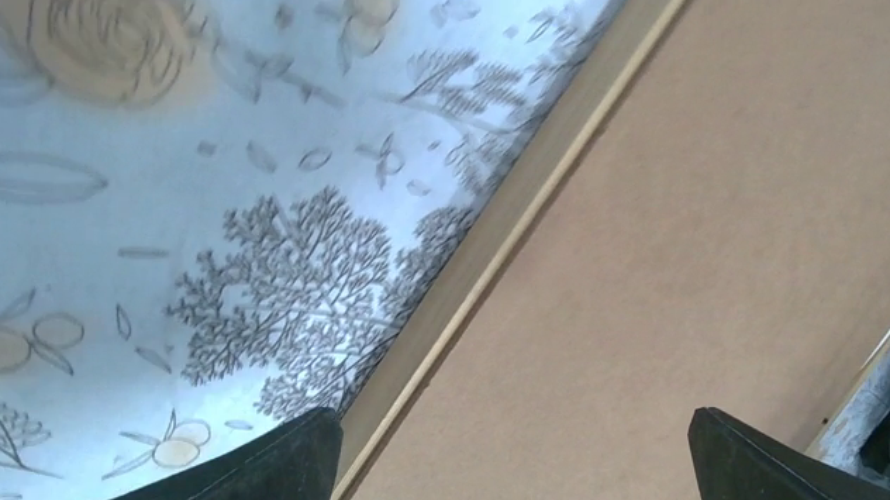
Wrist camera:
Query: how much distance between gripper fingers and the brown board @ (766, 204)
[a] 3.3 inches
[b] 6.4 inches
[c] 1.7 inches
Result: b
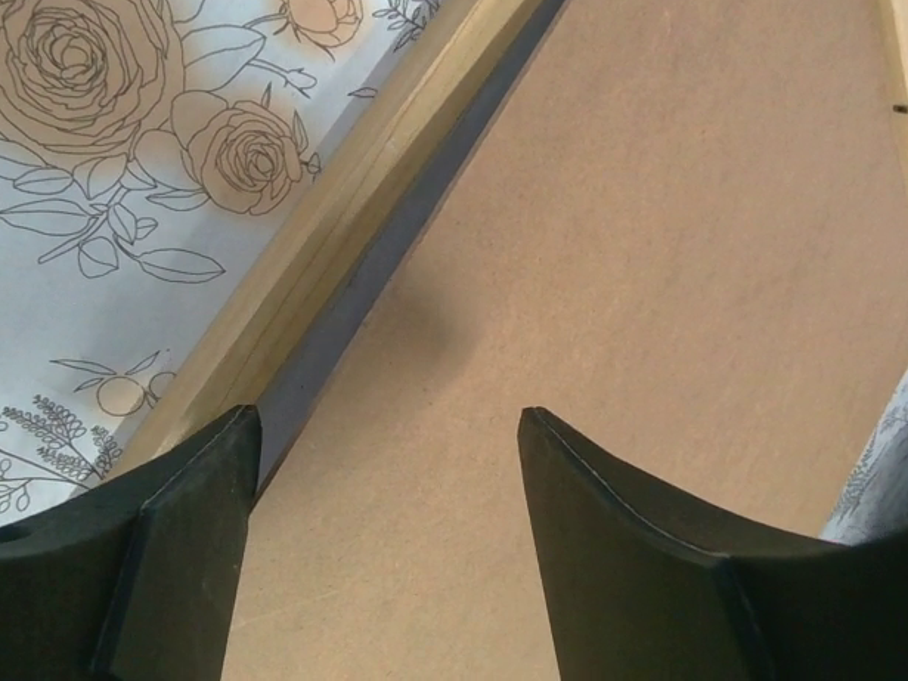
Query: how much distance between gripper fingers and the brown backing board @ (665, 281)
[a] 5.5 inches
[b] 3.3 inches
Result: a
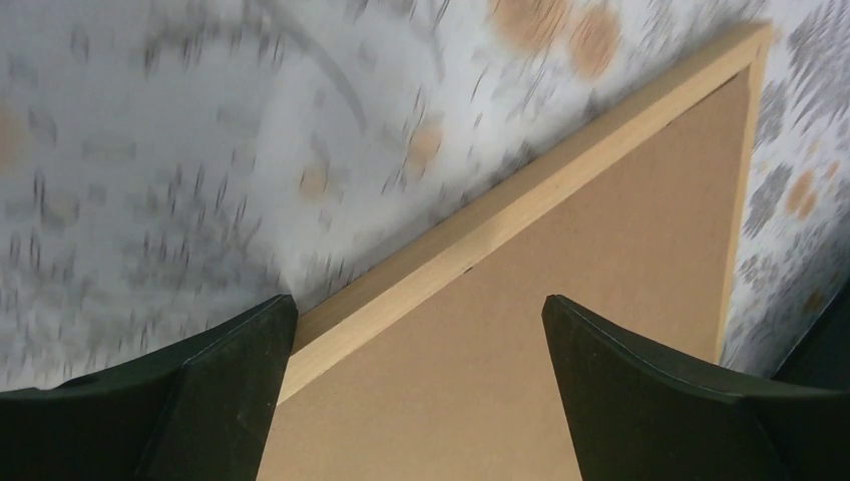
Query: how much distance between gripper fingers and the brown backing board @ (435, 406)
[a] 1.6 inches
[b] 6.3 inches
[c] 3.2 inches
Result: c
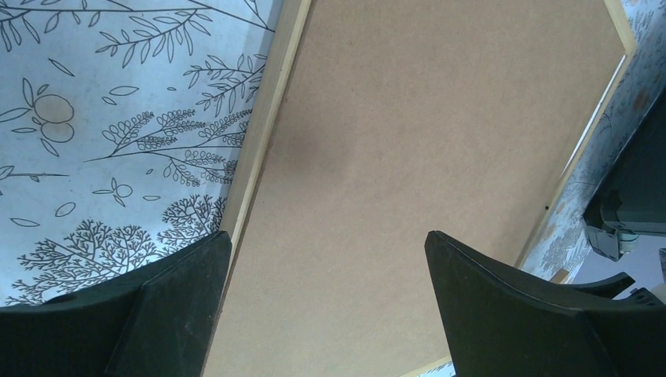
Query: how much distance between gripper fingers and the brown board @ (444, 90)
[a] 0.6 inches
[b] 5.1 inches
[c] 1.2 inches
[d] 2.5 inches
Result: b
